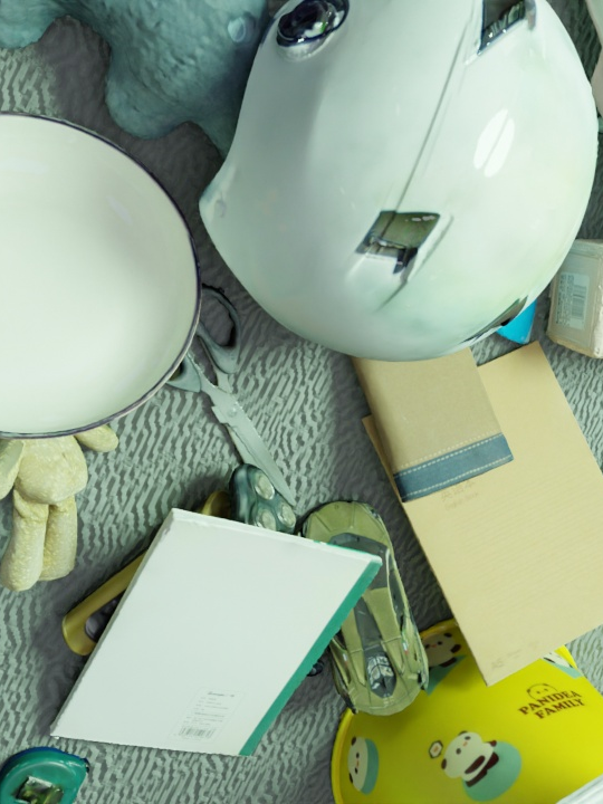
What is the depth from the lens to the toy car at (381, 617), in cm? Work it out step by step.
Opposite edges: (342, 500), (391, 715)
Actual size parallel to the image plane ≈ 15.9 cm
Size in the image = √((391 − 342)² + (715 − 500)²) = 221 px
Focal length ≈ 1020 px
Distance = focal length × actual size ÷ size in the image = 1020 × 15.9 ÷ 221 = 73.4 cm
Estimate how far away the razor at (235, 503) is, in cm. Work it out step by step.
Opposite edges: (62, 627), (284, 495)
Actual size parallel to the image plane ≈ 17.1 cm
Size in the image = √((284 − 62)² + (627 − 495)²) = 258 px
Distance = focal length × actual size ÷ size in the image = 1020 × 17.1 ÷ 258 = 67.6 cm
